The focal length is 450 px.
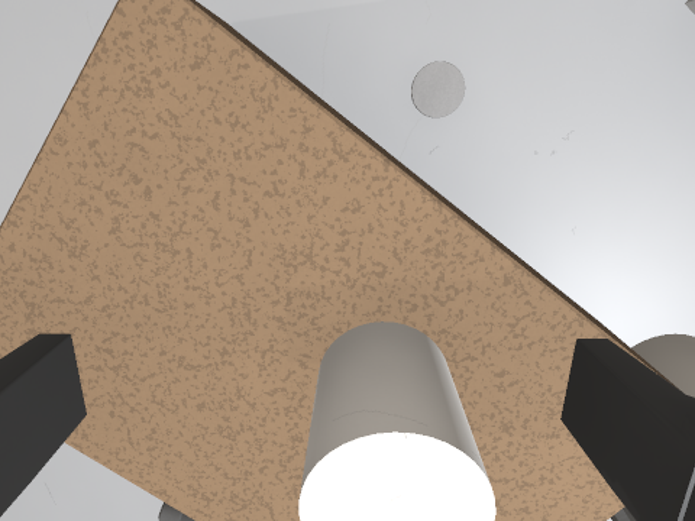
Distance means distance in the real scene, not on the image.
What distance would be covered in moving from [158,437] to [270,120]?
0.306 feet

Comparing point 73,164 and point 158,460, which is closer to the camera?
point 73,164

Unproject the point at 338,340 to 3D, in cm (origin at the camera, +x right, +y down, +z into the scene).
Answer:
(-0.2, 2.0, 11.3)

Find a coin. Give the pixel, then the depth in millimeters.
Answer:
[437,89], 156 millimeters

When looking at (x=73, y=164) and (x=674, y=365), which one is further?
(x=674, y=365)

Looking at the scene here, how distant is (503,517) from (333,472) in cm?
8.2

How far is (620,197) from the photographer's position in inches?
6.63

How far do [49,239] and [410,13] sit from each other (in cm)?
12.9

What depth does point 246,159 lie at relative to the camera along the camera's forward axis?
0.10 metres

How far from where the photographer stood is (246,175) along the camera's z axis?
10.3 centimetres

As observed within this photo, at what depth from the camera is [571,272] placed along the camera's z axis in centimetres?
17.8

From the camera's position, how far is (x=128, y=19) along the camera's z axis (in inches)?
3.67

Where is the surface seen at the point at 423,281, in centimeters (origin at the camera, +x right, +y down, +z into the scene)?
(1.8, 0.5, 11.0)

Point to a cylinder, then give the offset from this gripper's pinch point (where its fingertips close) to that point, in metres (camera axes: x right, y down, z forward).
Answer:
(391, 434), offset (0.012, 0.003, -0.023)

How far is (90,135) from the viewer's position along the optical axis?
0.10m

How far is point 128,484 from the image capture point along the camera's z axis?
0.21 m

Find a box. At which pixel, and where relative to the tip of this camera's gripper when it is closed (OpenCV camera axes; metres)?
(254, 277), offset (-0.018, -0.021, 0.013)

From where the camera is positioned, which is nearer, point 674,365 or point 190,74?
point 190,74

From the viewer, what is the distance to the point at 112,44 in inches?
3.73

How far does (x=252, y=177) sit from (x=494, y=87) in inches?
3.93
